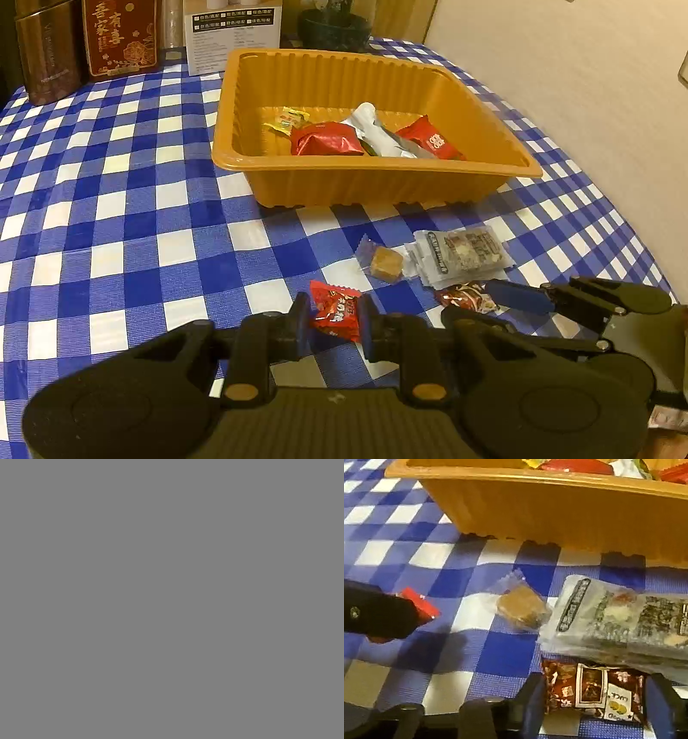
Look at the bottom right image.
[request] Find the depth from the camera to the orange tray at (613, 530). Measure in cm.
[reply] 21.9 cm
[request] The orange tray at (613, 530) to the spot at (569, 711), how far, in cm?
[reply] 11.0 cm
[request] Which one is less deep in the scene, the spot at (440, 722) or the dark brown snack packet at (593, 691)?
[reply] the spot at (440, 722)
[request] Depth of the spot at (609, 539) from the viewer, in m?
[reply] 0.229 m
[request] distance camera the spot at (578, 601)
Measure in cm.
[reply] 18.6 cm
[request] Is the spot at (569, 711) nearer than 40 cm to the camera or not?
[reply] yes
